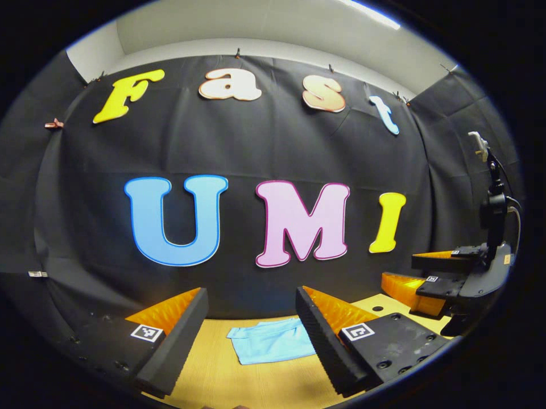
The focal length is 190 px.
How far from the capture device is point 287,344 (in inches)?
16.67

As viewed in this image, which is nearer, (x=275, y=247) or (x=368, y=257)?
(x=275, y=247)

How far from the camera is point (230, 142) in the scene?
1.848ft

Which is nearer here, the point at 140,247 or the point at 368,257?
the point at 140,247

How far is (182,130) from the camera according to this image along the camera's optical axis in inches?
20.57

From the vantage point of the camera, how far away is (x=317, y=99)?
0.641 meters

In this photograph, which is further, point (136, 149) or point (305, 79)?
point (305, 79)

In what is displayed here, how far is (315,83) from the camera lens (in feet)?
2.109

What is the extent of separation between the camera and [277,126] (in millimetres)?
607

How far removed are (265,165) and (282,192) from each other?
114 millimetres

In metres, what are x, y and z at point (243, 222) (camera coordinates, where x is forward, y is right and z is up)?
(0.541, -0.090, -0.062)

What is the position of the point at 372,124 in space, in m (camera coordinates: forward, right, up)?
(0.704, 0.494, 0.436)

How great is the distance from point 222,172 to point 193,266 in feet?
1.142

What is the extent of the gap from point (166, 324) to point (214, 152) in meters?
0.567

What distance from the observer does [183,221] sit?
49.6cm

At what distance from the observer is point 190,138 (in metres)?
0.528

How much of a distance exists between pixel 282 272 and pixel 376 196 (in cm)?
50.7

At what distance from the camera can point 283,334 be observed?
1.590 ft

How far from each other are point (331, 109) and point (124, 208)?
89.8 centimetres

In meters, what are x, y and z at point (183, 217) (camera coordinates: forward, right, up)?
(0.497, -0.267, -0.045)

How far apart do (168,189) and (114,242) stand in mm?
296
